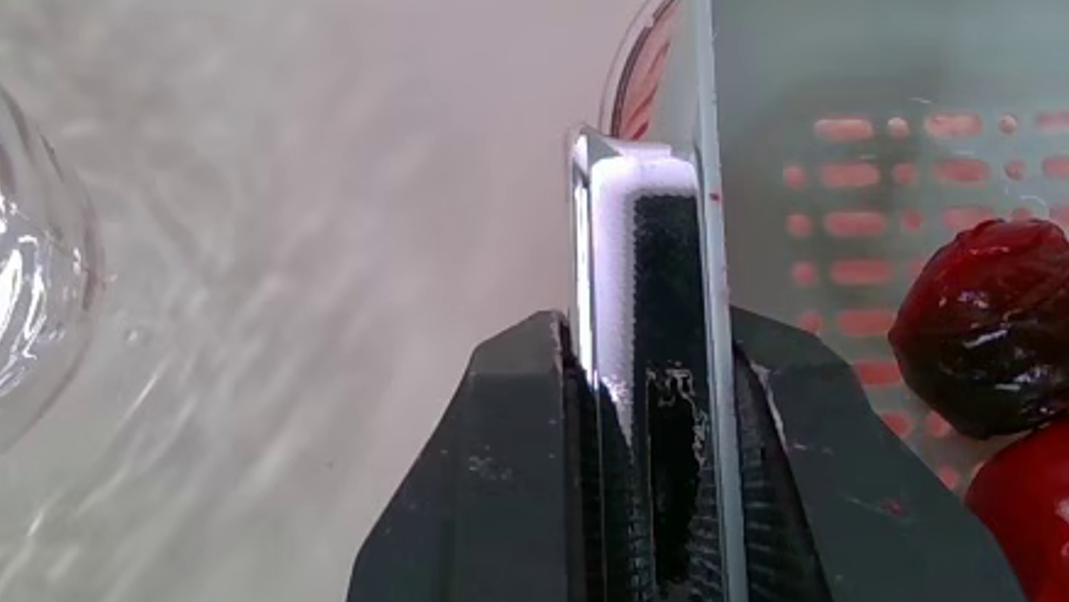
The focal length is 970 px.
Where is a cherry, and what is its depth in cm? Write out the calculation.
Position in the image: (1013, 334)
Edge pixels: (962, 232), (1053, 416)
Apparent size = √((1053 − 962)² + (416 − 232)²) = 205 px
True size ≈ 2.8 cm
Distance = focal length × true size / apparent size = 970 × 2.8 / 205 = 13.2 cm
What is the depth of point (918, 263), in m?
0.15
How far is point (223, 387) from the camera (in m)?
0.19
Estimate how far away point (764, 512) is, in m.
0.07
